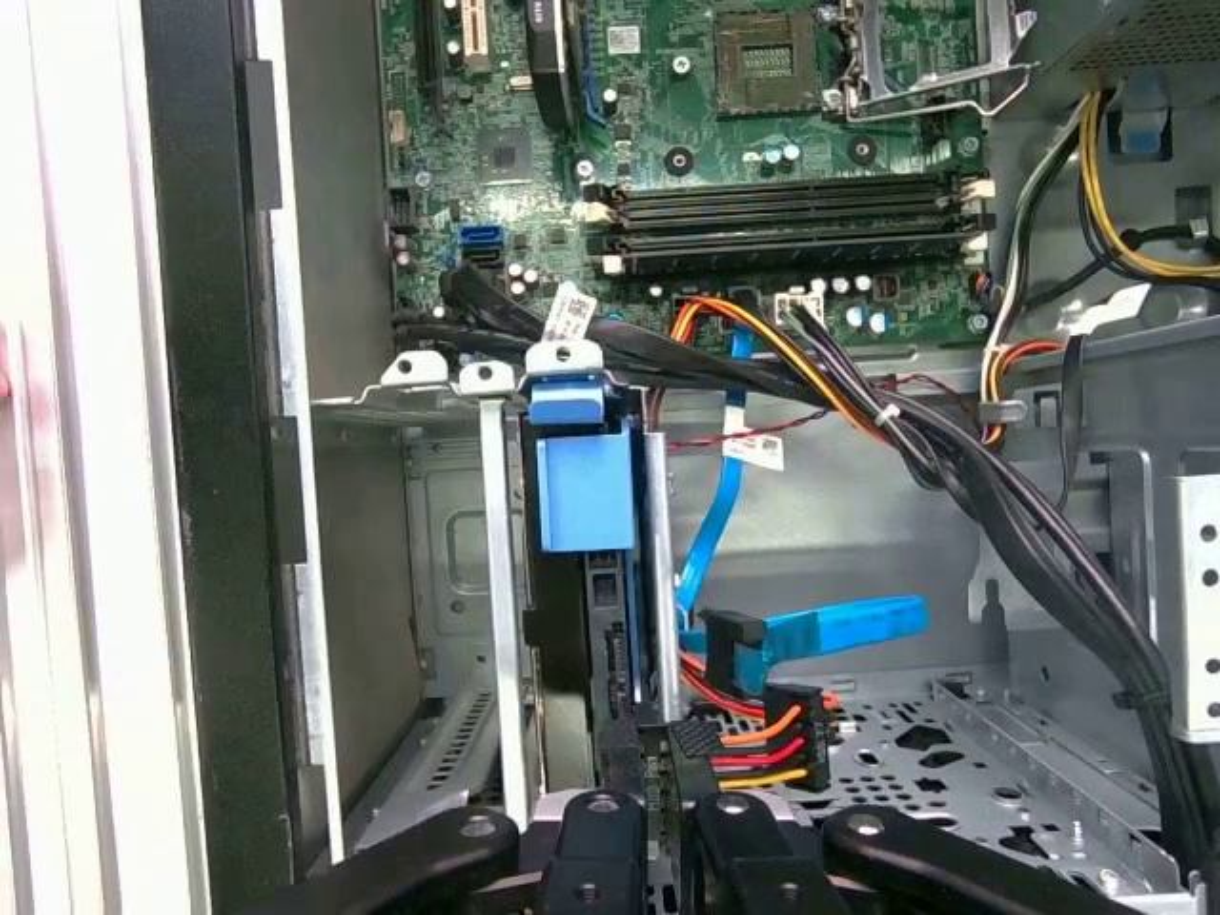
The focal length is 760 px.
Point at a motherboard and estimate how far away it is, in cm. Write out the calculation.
Position in the image: (650, 153)
Endpoints: (387, 173), (982, 173)
Size in pixels = 982 − 387 = 595 px
Real size ≈ 24.0 cm
Distance = focal length × real size ÷ size in pixels = 760 × 24.0 ÷ 595 = 30.7 cm
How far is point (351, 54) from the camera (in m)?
0.28
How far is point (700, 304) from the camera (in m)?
0.28
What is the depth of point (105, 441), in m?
0.34
